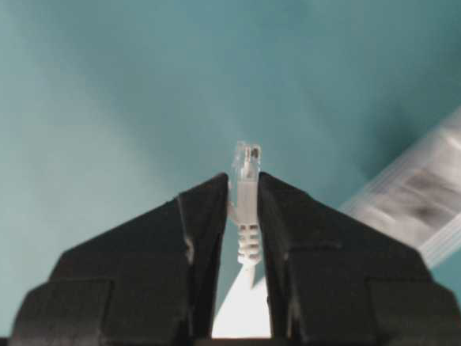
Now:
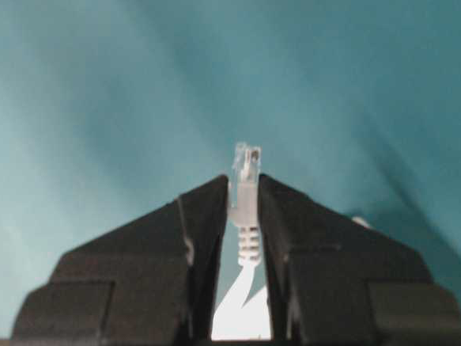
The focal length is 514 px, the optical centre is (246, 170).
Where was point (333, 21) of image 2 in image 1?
out of view
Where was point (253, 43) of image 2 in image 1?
out of view
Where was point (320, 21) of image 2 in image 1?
out of view
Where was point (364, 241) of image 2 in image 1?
on the gripper
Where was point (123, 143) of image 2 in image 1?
out of view
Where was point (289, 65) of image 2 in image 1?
out of view
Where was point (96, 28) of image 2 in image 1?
out of view
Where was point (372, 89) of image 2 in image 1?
out of view
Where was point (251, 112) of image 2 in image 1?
out of view
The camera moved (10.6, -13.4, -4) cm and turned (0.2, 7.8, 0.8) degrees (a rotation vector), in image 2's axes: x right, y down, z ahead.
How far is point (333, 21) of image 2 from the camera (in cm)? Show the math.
Match in image 1: out of view, so can't triangulate
Estimated depth ≈ 22.2 cm
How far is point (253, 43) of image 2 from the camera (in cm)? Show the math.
Match in image 1: out of view, so can't triangulate
Estimated depth ≈ 23.1 cm
